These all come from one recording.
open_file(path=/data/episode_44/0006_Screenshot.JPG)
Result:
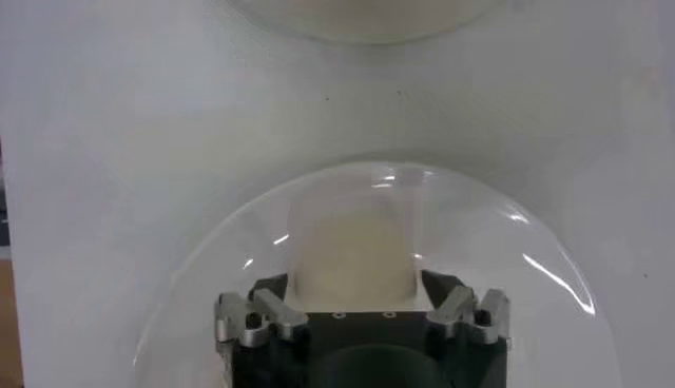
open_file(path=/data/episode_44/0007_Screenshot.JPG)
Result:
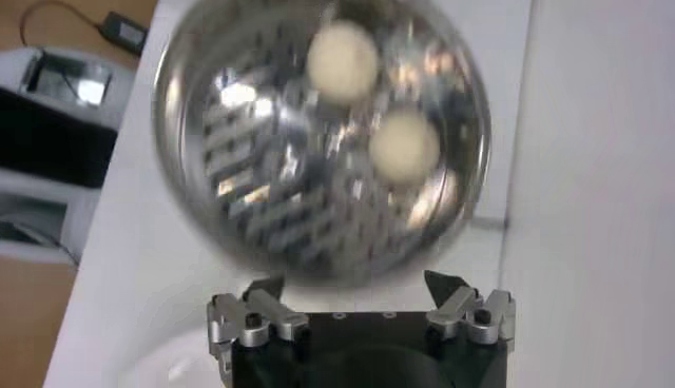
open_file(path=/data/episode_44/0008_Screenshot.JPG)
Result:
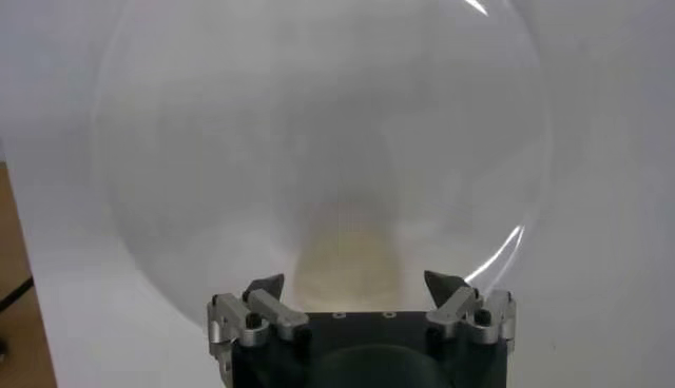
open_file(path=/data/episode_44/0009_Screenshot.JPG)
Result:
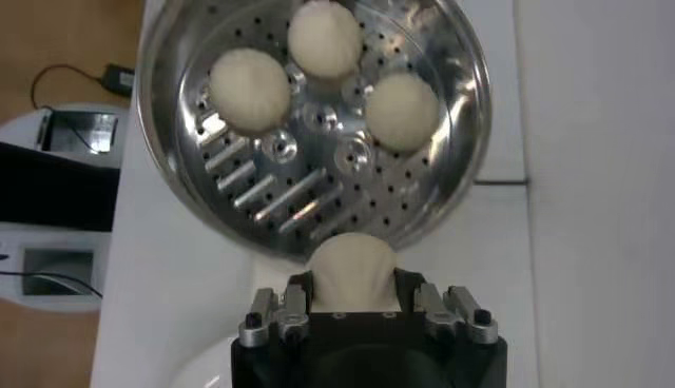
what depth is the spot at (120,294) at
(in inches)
17.3 in
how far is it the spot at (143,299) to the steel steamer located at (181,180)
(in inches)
9.9 in
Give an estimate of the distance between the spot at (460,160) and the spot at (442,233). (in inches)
8.2 in
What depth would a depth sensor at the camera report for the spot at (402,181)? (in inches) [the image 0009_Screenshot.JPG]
14.1 in
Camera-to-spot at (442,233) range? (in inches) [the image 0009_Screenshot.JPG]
19.8 in
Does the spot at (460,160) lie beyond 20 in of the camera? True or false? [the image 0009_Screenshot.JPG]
false
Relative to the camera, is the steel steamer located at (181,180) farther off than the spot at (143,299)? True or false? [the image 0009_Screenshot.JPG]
false
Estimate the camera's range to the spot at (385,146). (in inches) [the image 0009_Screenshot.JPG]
13.9 in
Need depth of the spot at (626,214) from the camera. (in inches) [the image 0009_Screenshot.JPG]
14.5 in
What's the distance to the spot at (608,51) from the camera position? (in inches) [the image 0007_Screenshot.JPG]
18.2 in
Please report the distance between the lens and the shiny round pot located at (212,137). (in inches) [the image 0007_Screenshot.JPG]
13.4 in
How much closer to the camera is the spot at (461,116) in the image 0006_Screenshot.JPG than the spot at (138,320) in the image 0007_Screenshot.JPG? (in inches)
7.7 in
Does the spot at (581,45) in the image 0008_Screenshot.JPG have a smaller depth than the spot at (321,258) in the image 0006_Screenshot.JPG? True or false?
false
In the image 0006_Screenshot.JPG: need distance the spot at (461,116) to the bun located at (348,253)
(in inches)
5.0 in
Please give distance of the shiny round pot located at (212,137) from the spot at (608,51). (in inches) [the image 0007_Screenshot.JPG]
20.5 in
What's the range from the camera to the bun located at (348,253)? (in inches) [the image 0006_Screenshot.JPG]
9.1 in
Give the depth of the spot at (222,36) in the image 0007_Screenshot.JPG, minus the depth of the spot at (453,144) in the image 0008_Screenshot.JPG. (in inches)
3.1 in
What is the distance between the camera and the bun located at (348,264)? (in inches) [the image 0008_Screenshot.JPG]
10.5 in
